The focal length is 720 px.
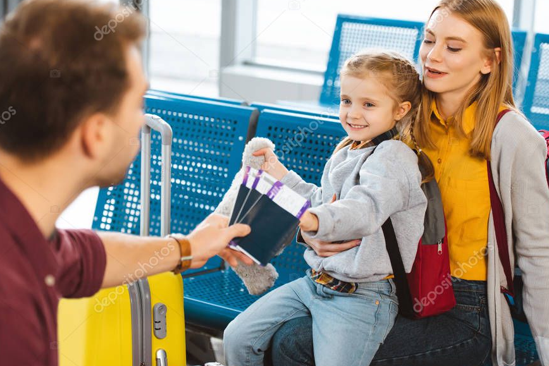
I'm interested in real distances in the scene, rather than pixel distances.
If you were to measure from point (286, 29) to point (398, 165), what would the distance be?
5.01 metres

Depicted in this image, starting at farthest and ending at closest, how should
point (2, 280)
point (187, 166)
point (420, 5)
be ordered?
point (420, 5), point (187, 166), point (2, 280)

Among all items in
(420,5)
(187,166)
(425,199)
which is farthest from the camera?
(420,5)

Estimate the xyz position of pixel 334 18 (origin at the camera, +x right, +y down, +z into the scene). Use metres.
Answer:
(0.53, -1.47, 6.37)

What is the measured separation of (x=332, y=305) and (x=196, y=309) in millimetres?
638

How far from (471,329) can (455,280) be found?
14 cm

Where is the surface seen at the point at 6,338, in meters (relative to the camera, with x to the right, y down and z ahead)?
(-0.42, 0.24, 1.11)

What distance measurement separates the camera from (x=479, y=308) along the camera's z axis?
2.07 m

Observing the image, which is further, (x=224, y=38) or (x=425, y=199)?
(x=224, y=38)

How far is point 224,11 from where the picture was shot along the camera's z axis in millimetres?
6882

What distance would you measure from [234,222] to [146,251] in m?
0.24

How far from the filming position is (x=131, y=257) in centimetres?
158

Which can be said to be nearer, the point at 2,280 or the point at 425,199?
the point at 2,280

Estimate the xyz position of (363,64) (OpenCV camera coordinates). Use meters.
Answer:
(0.25, -0.33, 2.01)

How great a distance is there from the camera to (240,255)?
1844mm

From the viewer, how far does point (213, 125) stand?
2.74 meters

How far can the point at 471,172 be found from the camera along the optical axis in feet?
6.75

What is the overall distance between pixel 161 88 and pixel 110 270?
20.6 ft

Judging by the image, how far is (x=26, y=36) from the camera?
3.70 feet

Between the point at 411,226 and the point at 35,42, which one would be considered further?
the point at 411,226

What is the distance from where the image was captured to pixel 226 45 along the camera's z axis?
273 inches

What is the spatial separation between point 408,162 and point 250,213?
494 mm

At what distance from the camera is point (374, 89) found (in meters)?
1.99
